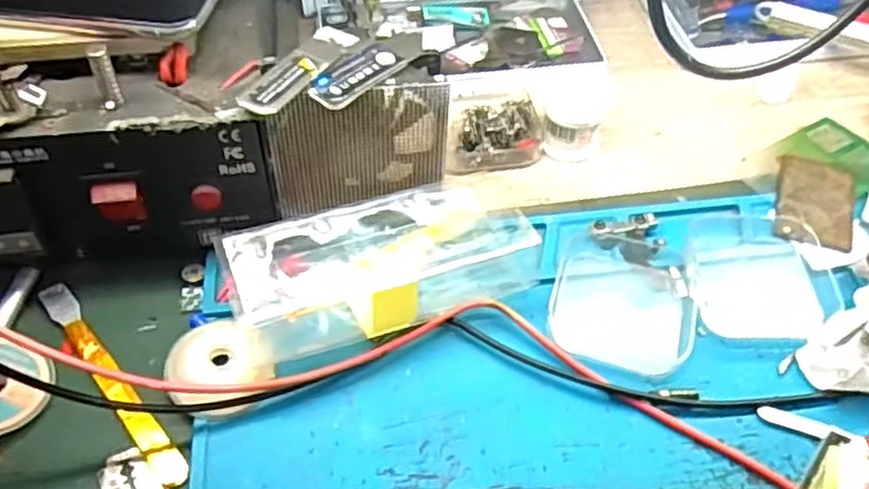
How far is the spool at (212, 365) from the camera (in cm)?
30.6
